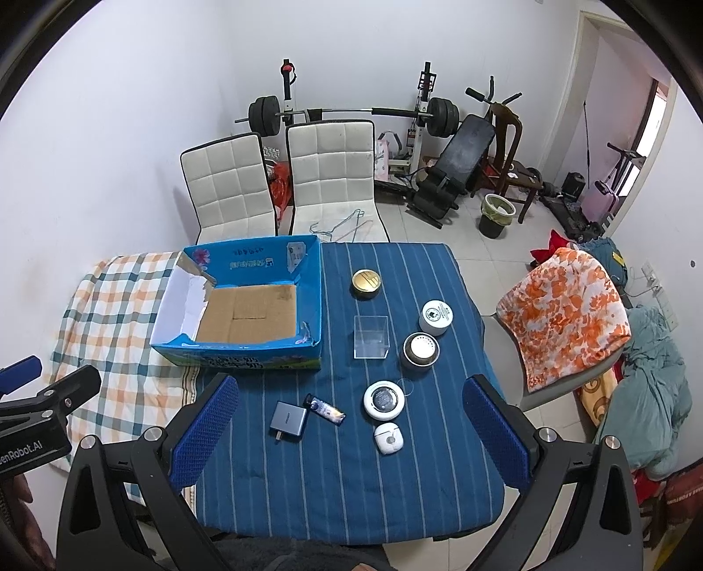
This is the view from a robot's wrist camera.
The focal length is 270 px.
If a divider were set up midway between the dark jar located at <421, 350> and the grey charger, which compartment would the grey charger end up in, from the camera's view: right or left?
Options: left | right
left
Suppose the picture is drawn on a screen starting at its top row. Which shows up first, the grey charger or the white round jar located at <436, 316>?
Options: the white round jar | the grey charger
the white round jar
If y grows downward from the top of the photo, does the white round jar located at <436, 316> have a bigger y than the grey charger?
Options: yes | no
no
